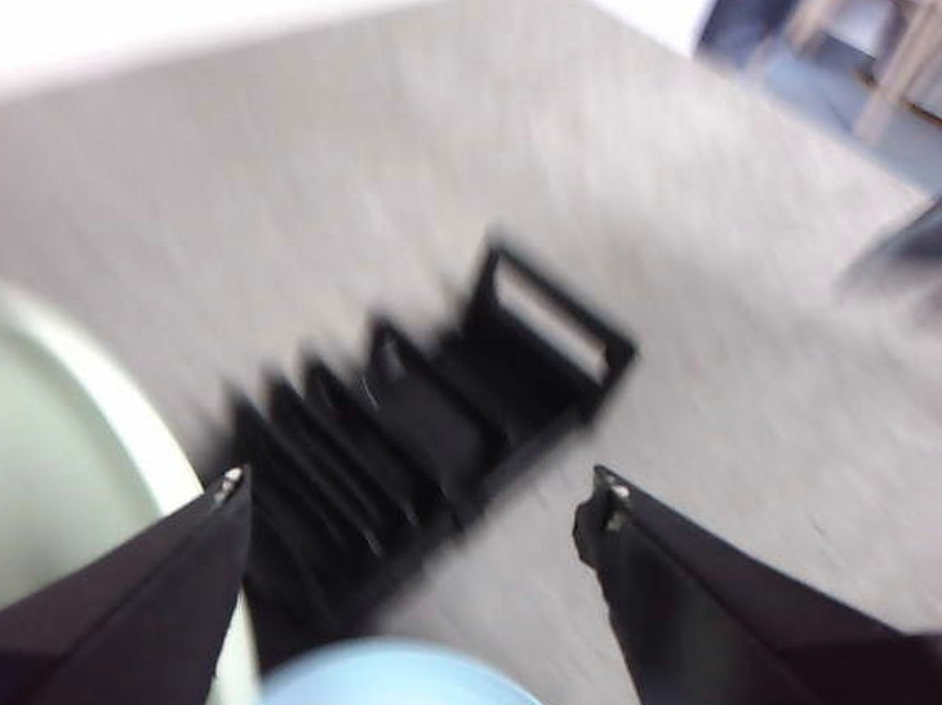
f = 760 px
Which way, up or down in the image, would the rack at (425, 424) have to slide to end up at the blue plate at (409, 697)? down
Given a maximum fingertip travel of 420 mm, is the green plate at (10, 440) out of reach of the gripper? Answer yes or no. no
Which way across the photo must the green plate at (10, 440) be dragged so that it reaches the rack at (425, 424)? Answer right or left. right
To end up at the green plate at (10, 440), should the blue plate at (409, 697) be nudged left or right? left
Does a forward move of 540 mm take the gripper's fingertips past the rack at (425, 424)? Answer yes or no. yes
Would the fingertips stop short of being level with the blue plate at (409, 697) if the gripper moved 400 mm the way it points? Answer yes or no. no
